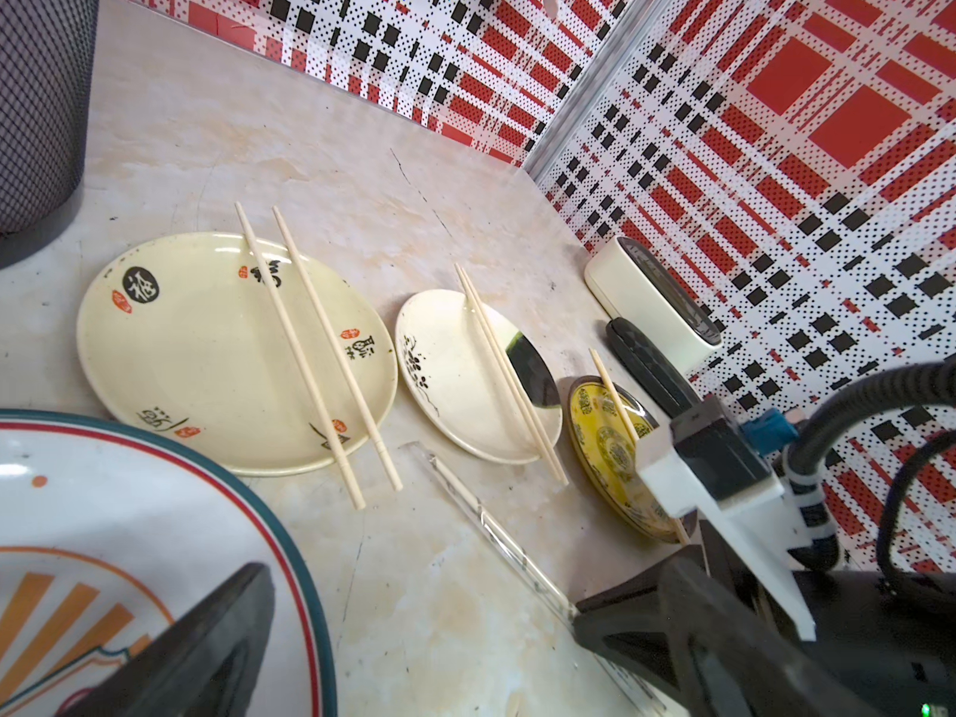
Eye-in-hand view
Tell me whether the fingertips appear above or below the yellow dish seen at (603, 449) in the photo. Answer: below
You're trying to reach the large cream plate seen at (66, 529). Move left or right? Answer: left
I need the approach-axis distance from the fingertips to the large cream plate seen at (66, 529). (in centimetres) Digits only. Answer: 3.5
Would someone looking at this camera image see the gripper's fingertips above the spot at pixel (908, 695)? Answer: yes
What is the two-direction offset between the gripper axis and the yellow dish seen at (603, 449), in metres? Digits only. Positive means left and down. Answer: [-0.124, 0.144]
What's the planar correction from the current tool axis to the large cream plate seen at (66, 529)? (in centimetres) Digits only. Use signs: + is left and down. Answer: [13.6, 2.3]
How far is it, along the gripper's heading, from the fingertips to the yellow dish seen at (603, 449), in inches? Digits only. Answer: 8.7
